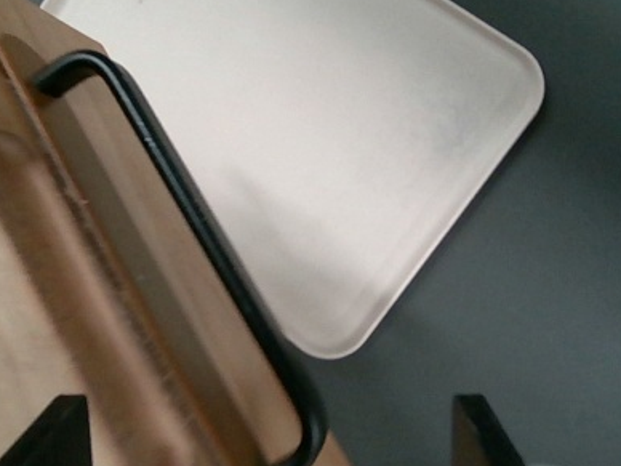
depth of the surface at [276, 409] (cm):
24.6
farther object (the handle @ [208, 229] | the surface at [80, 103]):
surface at [80, 103]
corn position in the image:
can't see any corn
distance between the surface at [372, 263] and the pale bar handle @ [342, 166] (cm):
no pale bar handle visible
